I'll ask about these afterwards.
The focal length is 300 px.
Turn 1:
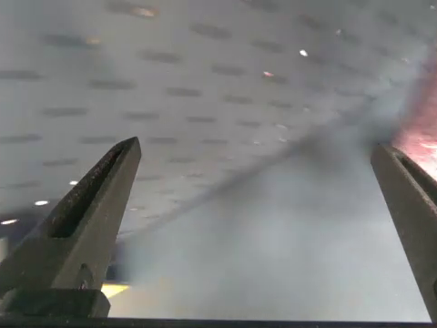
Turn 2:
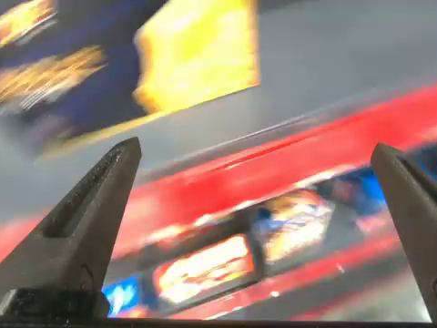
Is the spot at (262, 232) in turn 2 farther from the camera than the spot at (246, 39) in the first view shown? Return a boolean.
true
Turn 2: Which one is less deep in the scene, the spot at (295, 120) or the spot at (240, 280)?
the spot at (295, 120)
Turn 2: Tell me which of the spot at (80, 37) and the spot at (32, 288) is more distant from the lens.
the spot at (80, 37)
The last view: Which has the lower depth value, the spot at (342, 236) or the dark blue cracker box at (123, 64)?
the dark blue cracker box at (123, 64)
